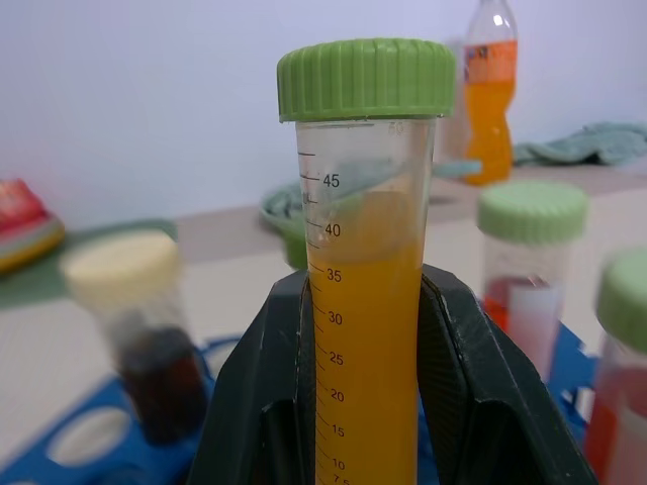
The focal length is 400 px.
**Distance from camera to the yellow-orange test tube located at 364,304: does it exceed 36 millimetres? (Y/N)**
Y

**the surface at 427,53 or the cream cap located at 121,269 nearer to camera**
The surface at 427,53

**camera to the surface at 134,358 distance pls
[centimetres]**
14.9 centimetres

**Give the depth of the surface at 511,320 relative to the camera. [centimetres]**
15.3 centimetres

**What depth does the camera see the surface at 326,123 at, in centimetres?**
7.2 centimetres

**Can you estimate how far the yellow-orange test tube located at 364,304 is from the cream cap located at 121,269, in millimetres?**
94 millimetres

